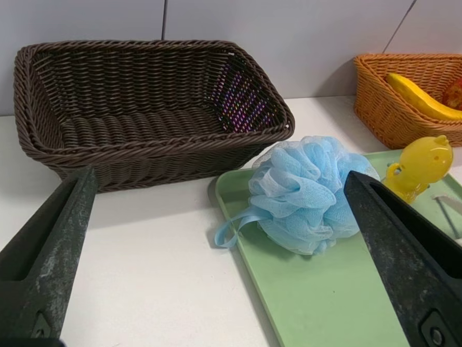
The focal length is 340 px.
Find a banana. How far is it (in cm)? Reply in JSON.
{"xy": [410, 91], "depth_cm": 57.9}
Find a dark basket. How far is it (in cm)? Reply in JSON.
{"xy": [160, 111], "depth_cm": 50.0}
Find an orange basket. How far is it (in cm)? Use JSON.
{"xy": [394, 120], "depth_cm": 51.2}
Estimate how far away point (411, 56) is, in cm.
60.3
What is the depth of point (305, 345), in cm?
31.8
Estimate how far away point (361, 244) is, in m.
0.409
